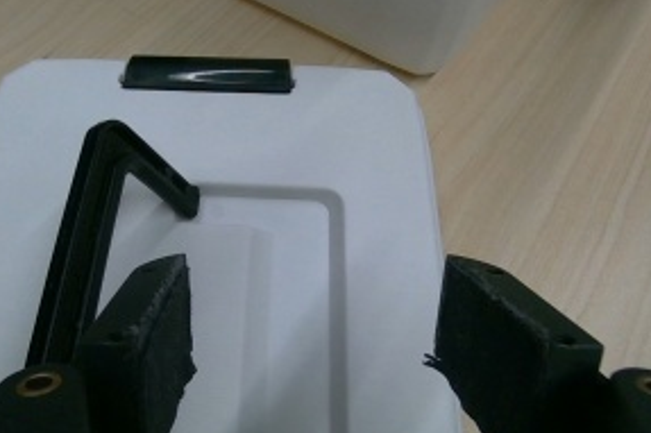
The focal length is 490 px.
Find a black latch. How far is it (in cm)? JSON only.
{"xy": [205, 75], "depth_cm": 19.5}
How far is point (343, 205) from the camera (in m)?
0.17
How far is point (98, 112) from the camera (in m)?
0.19
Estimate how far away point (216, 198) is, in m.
0.18
